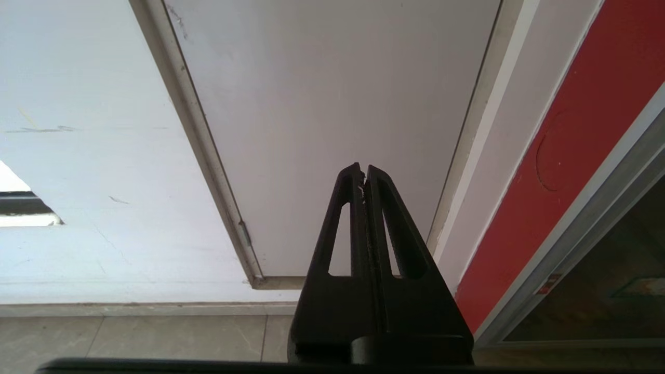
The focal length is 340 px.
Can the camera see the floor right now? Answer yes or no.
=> yes
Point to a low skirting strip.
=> <145, 309>
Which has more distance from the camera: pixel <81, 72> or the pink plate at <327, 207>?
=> pink plate not found
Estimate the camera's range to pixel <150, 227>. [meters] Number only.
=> 0.764
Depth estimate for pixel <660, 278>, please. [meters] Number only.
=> 0.612
